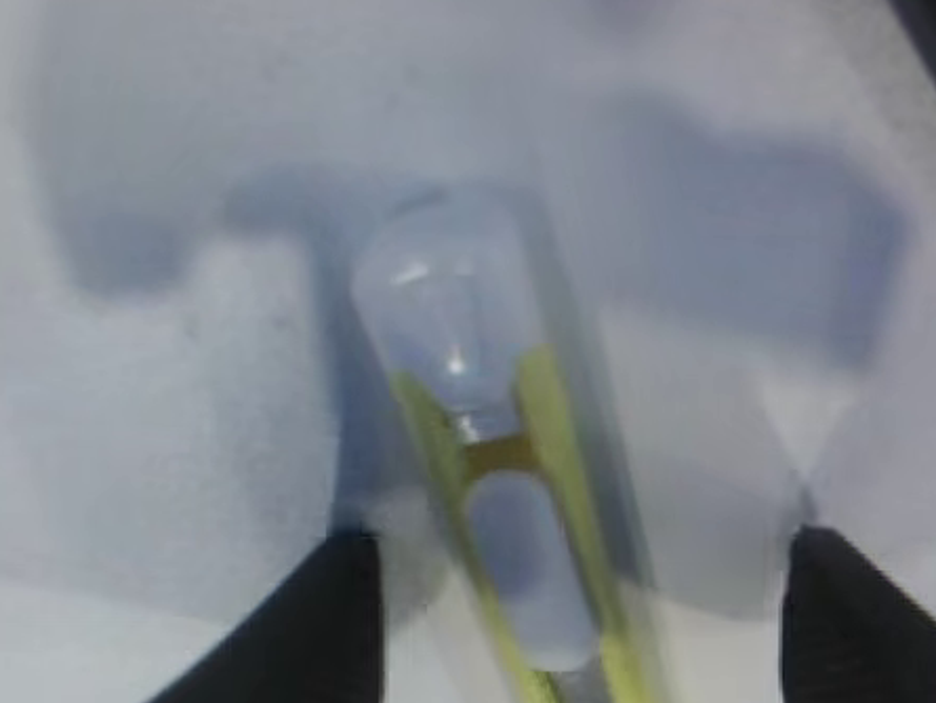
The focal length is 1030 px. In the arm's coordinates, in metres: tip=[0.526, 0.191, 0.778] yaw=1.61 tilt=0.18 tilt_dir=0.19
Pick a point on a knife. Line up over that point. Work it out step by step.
Knife: at (522, 581)
Going straight down, the gripper lands at: (582, 605)
Error right in the image ≈ -0.007 m
Error up in the image ≈ 0.010 m
Image right, in the arm's axes = (cos(yaw), sin(yaw)) = (cos(1.61), sin(1.61)) = (-0.039, 0.999)
Image up, in the arm's axes = (-sin(yaw), cos(yaw)) = (-0.999, -0.039)
Move = error right * image right + error up * image up = -0.007 * (-0.039, 0.999) + 0.010 * (-0.999, -0.039) = (-0.010, -0.007) m
Goal = tip + move = (0.526, 0.191) + (-0.010, -0.007) = (0.516, 0.184) m
Distance to move = sqrt((-0.010)^2 + (-0.007)^2) = 0.012 m
Lined up already (within 0.02 m)? 0.012 < 0.02, so yes
